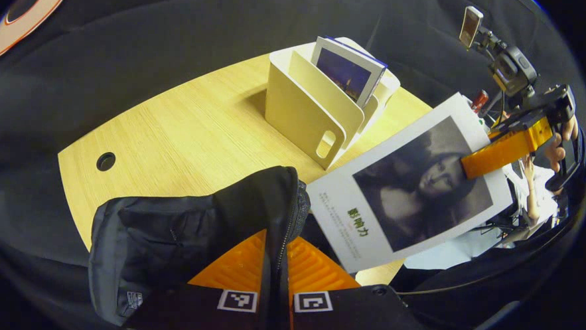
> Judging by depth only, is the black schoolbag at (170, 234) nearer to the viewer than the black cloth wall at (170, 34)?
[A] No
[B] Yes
B
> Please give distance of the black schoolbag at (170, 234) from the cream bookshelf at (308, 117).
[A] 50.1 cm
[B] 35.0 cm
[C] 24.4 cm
B
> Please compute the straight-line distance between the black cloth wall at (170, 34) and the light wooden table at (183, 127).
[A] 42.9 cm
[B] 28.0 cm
B
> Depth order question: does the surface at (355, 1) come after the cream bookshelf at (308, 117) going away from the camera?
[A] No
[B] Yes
B
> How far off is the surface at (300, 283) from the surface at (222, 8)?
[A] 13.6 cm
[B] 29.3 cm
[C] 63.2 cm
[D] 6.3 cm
C
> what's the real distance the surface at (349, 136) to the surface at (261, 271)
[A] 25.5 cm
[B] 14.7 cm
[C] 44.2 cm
C
